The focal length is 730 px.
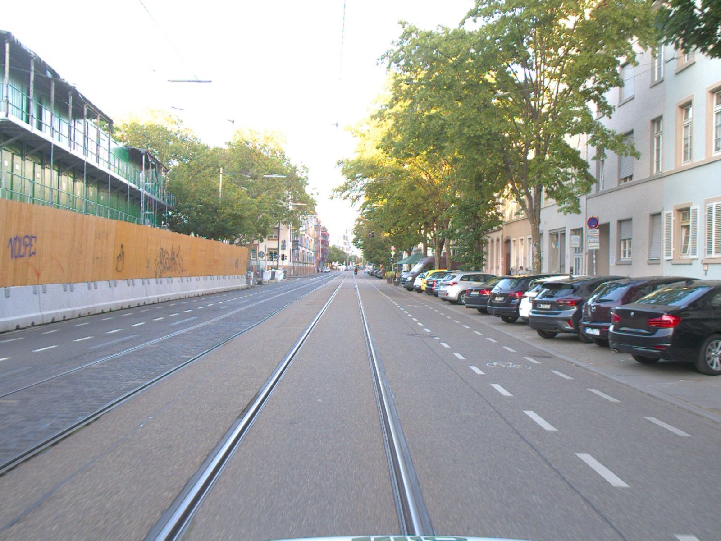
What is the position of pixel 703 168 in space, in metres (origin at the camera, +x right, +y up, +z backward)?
(10.70, 3.04, -22.51)

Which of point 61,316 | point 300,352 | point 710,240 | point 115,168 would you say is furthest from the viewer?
point 115,168

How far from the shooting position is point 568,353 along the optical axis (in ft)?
49.0

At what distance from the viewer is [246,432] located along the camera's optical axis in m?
6.93

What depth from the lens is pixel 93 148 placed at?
3979 cm

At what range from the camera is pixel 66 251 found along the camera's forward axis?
69.4 feet

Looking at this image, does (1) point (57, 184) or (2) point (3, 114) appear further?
(1) point (57, 184)

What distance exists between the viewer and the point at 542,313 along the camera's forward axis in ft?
56.5

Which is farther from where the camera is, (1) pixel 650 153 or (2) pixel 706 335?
(1) pixel 650 153

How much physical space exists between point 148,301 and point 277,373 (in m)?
19.8

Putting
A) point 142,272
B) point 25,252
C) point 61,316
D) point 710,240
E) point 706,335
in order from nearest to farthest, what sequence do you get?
point 706,335, point 25,252, point 61,316, point 710,240, point 142,272

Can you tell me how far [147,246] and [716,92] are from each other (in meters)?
21.2

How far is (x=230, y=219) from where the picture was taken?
6312 centimetres

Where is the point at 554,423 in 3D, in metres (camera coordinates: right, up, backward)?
(2.08, -1.56, -7.81)

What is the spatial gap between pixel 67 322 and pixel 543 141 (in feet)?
54.3

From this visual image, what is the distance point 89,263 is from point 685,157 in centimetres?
1980

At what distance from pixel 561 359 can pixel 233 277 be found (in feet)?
129

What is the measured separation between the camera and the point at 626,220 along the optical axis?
28675 millimetres

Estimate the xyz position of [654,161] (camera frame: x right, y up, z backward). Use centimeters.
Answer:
(1081, 382, -2652)

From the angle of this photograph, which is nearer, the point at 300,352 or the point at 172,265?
the point at 300,352

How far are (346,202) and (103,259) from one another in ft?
82.7

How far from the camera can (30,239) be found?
18759mm

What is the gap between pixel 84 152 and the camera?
34.2 metres
